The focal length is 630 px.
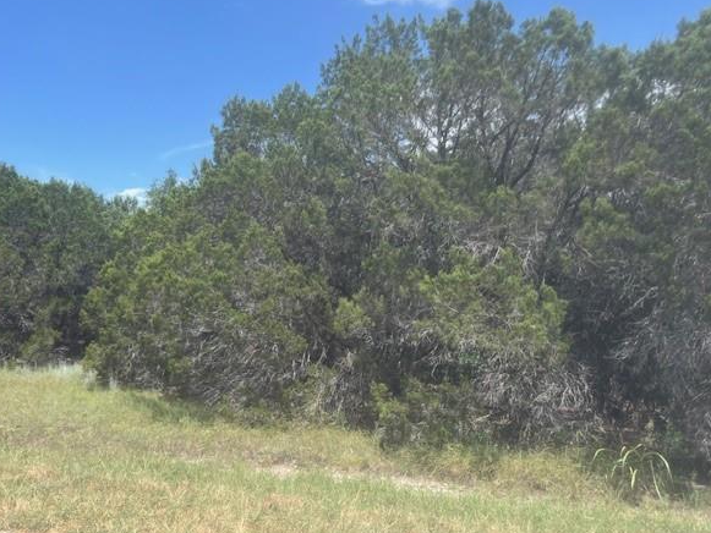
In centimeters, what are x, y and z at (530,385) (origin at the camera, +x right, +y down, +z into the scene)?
(252, 172, 920)

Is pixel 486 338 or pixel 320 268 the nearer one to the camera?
pixel 486 338

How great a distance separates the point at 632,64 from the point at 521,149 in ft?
7.32

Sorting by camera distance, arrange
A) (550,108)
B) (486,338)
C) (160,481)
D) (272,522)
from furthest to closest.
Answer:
1. (550,108)
2. (486,338)
3. (160,481)
4. (272,522)

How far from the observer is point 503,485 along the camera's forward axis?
27.5 feet

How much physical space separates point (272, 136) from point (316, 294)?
529 centimetres

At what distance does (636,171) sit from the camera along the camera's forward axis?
9.14 metres

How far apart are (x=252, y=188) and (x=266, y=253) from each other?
1942mm

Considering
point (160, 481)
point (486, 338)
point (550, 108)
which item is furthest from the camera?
point (550, 108)

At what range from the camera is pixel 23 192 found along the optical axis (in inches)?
760

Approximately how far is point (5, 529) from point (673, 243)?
847 cm

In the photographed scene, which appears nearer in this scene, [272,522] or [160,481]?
[272,522]

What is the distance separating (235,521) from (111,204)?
2830 centimetres

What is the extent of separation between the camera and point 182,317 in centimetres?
1116

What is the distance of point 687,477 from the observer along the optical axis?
9.26 metres

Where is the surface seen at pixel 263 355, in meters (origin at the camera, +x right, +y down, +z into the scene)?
(-1.60, 1.55, 11.00)

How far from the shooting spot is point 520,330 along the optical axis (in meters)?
8.54

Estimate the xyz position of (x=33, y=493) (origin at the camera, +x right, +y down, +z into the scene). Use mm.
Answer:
(-2597, 1831, 5066)

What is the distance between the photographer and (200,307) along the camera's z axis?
10.9 metres

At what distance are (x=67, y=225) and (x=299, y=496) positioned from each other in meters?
17.0

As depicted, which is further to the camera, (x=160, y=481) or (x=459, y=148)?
(x=459, y=148)

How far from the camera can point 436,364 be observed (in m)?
9.70

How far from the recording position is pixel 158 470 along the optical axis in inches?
255
